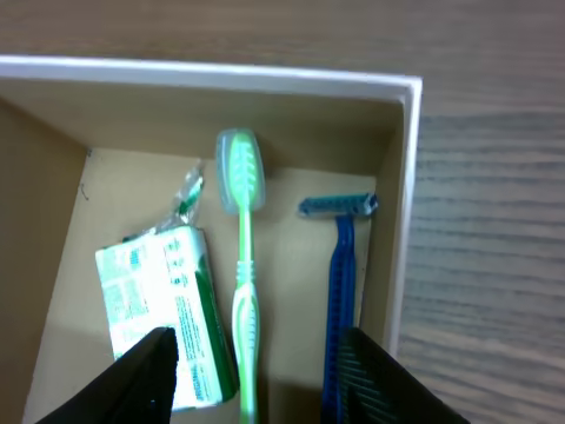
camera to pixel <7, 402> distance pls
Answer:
0.199 m.
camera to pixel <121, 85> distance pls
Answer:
0.139 m.
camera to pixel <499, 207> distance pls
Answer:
0.204 m.
